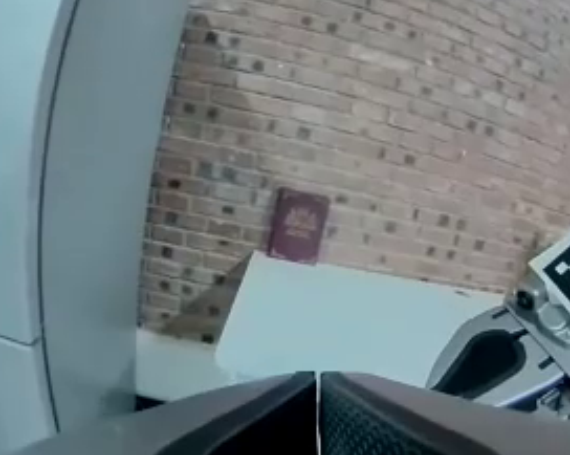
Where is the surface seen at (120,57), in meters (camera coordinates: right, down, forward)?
(-0.335, -0.337, 0.560)

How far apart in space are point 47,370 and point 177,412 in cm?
65.2

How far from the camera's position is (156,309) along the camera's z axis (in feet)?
3.561

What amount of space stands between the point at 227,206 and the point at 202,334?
0.478 metres

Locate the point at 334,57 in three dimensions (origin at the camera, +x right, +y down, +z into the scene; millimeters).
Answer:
(150, -538, 920)

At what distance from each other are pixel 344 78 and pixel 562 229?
1.096m

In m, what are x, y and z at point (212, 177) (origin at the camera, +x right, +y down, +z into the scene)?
(-0.230, -0.159, 0.993)

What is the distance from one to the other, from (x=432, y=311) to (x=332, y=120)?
65.4 cm

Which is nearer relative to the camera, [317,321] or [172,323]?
[317,321]

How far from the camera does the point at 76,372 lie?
2.066ft

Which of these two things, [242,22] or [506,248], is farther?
[506,248]

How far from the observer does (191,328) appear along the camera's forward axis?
1104 mm

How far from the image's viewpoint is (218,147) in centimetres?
97.5

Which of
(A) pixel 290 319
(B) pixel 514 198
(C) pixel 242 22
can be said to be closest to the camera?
(A) pixel 290 319

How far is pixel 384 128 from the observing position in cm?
97.0

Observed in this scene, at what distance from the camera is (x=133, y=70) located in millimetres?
629

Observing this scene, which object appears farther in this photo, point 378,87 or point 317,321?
point 378,87

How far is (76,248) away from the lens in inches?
22.70

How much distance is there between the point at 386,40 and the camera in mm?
908

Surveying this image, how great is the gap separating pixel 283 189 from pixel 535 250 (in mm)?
1053

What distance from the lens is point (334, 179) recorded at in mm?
1003

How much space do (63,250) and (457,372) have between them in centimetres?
63.8

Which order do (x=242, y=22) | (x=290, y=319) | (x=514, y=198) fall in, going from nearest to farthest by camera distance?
(x=290, y=319)
(x=242, y=22)
(x=514, y=198)
